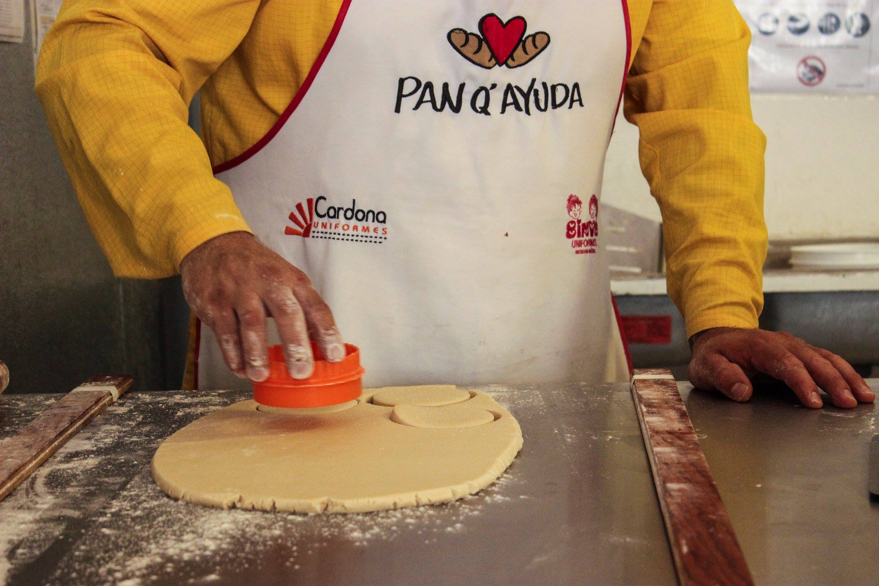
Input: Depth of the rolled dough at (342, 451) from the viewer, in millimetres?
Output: I'd estimate 1021 millimetres.
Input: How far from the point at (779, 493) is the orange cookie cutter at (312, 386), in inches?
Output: 14.8 inches
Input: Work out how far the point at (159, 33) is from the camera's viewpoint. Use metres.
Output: 1.173 metres.
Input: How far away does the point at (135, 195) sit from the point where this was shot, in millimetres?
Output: I'd say 1108 millimetres.
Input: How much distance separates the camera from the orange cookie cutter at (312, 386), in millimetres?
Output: 1038 millimetres, roughly.
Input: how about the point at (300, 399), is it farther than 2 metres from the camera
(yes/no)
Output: no
